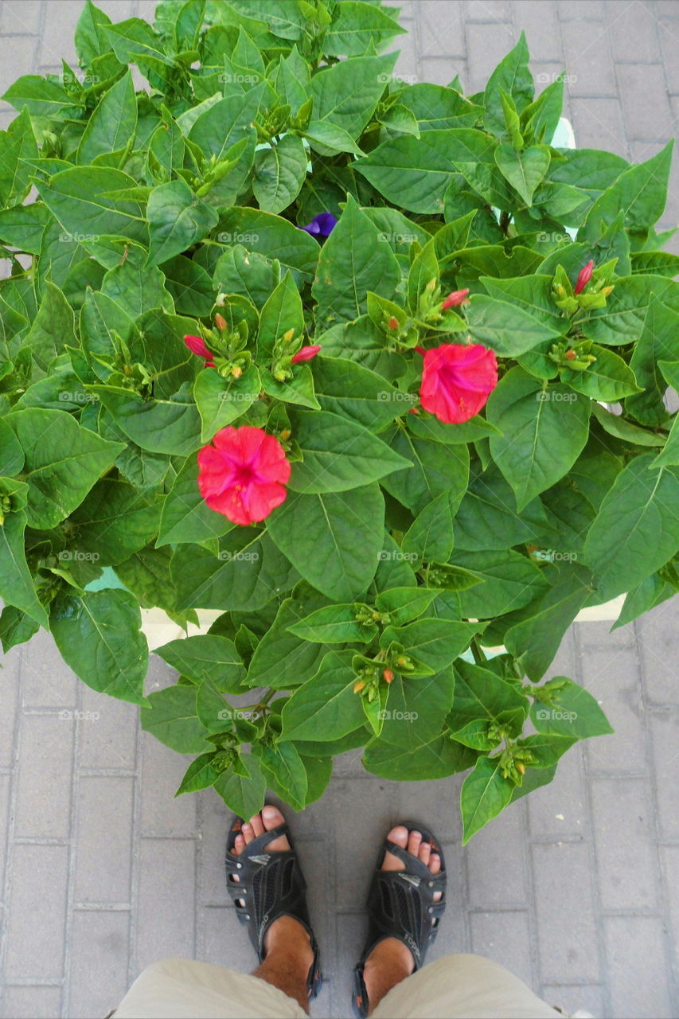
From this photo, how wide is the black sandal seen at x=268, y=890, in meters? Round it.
Probably around 0.09 m.
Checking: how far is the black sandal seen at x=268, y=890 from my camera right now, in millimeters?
The depth is 1402 mm.
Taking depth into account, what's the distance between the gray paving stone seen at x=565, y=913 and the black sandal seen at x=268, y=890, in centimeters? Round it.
About 38 cm apart.
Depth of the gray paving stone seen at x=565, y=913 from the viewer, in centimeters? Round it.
It's 143 cm away.
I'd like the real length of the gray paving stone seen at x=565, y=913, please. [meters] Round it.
Looks like 0.18 m.
